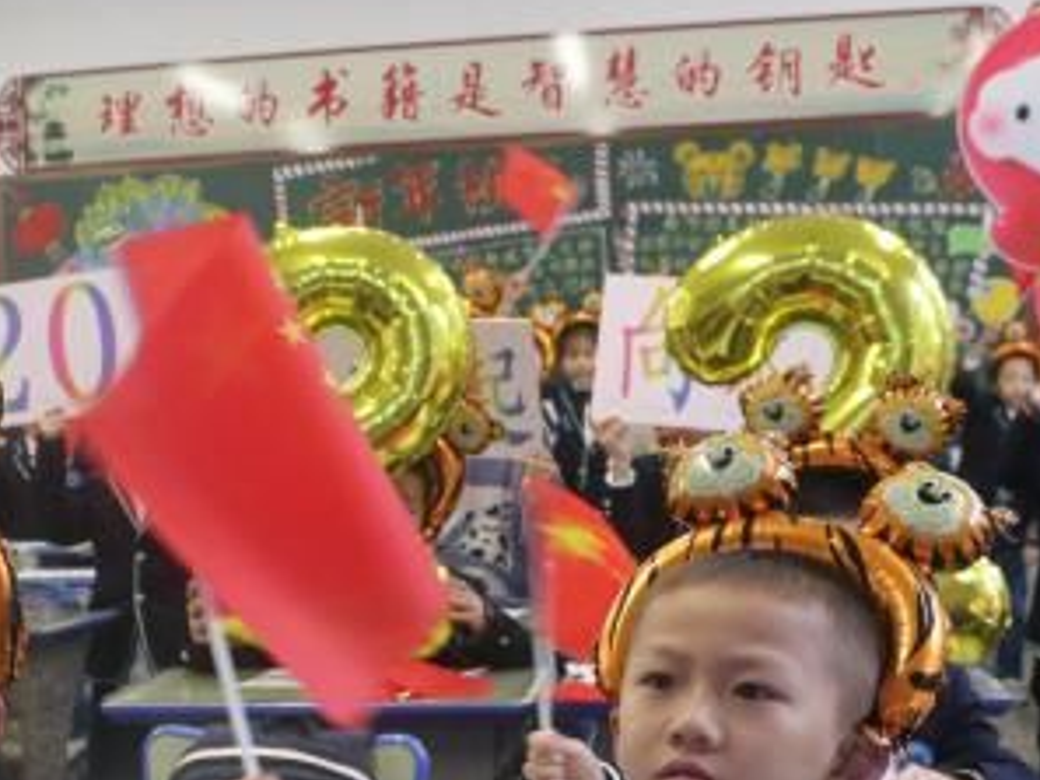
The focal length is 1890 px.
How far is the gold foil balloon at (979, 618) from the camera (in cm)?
280.9
